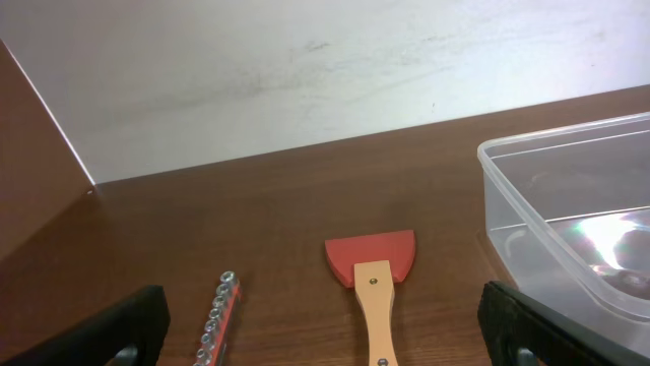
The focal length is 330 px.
Projected onto the approach axis, the distance from the fingertips to the container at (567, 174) comes to 21cm.
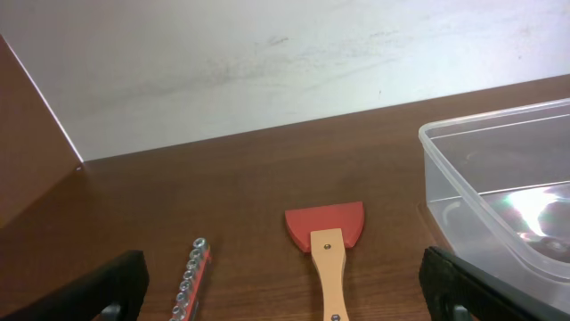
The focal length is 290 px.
Projected onto the approach axis, the distance from the fingertips to the container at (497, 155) comes to 21cm.
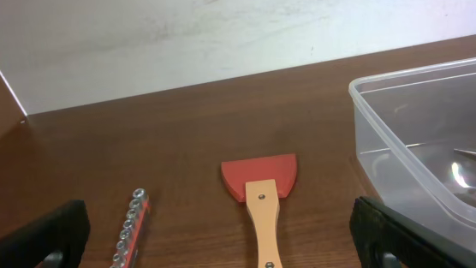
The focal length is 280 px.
Projected onto the approach axis, the distance from the fingertips to the container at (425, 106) comes to 21cm.
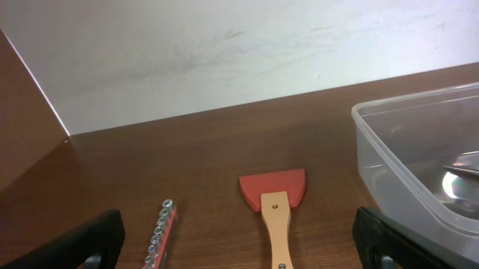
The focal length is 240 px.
Projected onto the approach axis, the distance from the fingertips to the orange-bladed scraper comes to 19cm.
